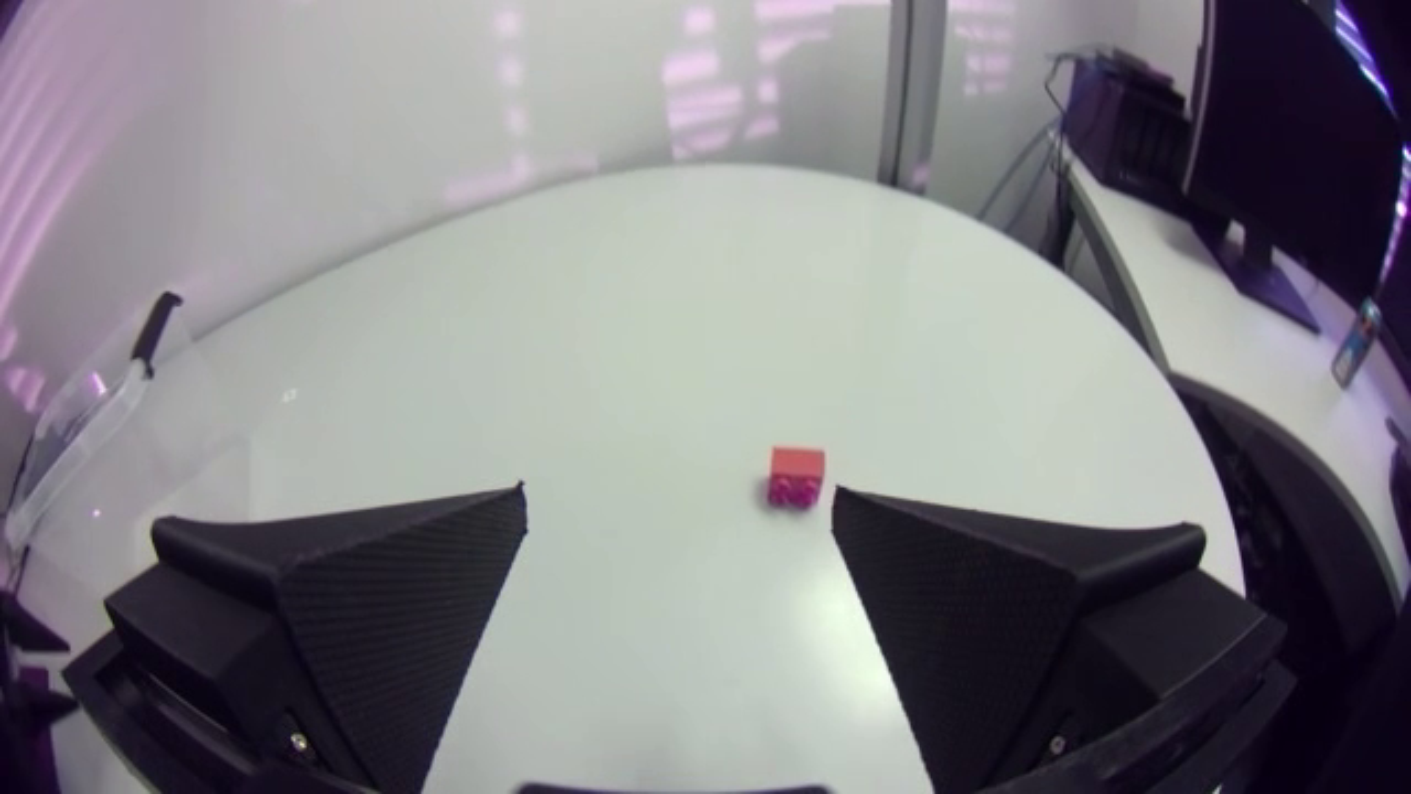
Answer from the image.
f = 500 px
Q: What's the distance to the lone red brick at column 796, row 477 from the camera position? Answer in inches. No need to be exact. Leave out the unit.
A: 11
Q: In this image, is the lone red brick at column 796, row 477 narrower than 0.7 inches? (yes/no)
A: no
